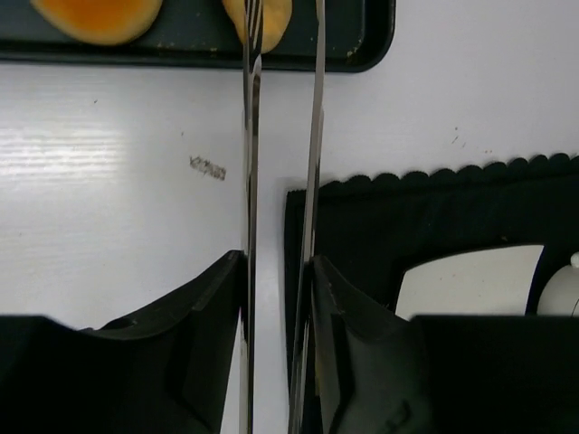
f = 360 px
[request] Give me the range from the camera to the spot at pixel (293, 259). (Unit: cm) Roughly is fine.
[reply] 32 centimetres
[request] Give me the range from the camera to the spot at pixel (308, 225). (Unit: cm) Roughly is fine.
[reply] 31 centimetres
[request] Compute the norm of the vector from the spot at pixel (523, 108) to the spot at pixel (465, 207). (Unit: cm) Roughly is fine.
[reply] 13 centimetres
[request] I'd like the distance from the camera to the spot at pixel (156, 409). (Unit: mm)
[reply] 65 millimetres
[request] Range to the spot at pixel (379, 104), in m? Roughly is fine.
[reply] 0.33 metres
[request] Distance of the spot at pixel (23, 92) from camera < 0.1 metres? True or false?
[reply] false
